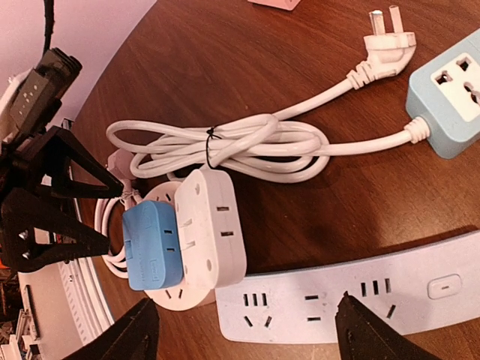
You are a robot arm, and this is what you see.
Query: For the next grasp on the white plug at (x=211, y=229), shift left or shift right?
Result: left
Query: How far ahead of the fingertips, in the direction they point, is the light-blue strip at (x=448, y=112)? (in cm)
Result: 4.4cm
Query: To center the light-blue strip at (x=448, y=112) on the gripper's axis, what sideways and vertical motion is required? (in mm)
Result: right 106mm, up 78mm
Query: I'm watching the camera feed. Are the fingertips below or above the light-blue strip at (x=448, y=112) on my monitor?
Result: below
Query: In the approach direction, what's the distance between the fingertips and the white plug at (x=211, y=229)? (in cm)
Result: 3.8cm
